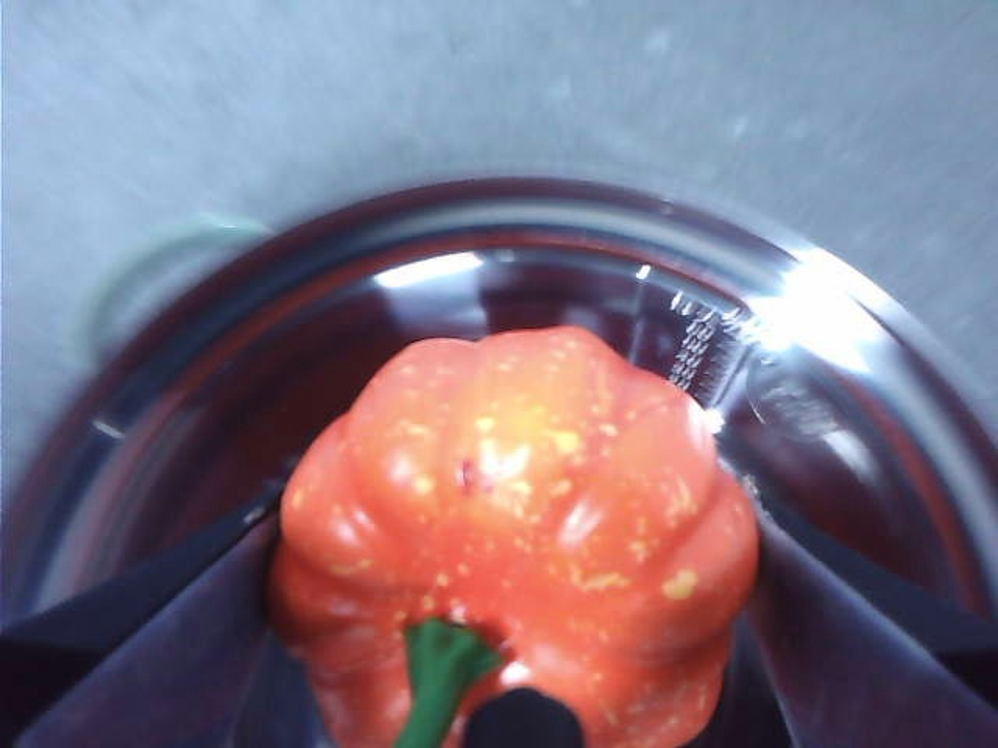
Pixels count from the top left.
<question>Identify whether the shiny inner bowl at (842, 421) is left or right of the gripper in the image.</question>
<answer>Right, as far as I can tell.</answer>
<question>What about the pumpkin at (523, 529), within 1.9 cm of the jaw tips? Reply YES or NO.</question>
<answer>NO</answer>
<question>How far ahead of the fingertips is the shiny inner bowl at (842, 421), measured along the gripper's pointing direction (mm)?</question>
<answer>Something like 54 mm.</answer>
